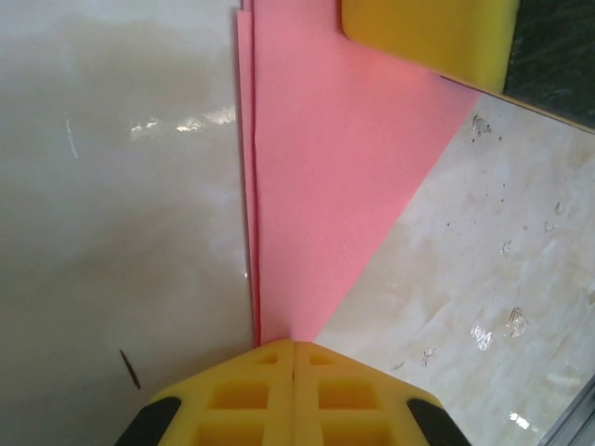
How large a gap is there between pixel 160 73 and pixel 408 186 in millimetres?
74

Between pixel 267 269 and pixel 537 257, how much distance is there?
0.473 ft

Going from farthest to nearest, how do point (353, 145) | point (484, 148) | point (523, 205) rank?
point (523, 205) → point (484, 148) → point (353, 145)

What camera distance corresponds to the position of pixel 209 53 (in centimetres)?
7.0

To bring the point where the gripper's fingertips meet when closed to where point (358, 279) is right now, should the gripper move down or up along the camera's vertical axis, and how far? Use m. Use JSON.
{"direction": "up", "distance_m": 0.019}

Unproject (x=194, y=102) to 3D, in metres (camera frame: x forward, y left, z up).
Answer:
(0.070, 0.019, 0.024)

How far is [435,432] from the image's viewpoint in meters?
0.055

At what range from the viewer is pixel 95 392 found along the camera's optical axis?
0.231 ft

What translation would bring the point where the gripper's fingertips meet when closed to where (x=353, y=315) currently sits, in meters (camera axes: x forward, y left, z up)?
(0.012, -0.017, 0.008)

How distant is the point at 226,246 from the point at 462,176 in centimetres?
8.6

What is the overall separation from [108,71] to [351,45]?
0.055 meters

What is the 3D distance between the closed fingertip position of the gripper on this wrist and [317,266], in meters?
0.025

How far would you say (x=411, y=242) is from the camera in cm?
11.4

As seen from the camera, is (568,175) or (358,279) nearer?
(358,279)

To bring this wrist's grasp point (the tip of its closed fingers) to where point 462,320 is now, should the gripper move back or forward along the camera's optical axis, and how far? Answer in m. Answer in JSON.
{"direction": "forward", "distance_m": 0.046}

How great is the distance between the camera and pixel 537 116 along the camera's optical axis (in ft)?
0.468

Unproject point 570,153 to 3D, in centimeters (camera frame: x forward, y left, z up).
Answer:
(16.5, -12.8, 3.3)

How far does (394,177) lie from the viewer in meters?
0.104

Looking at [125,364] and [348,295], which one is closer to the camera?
[125,364]

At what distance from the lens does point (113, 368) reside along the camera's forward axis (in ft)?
0.235

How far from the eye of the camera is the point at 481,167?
0.128m

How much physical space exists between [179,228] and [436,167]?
81 mm

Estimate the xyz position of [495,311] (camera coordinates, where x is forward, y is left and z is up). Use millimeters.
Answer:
(154, -87, -36)

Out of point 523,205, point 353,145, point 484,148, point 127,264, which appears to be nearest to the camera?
point 127,264

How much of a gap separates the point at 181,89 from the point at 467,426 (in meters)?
0.176

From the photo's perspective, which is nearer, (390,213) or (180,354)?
(180,354)

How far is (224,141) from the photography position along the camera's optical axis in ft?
0.246
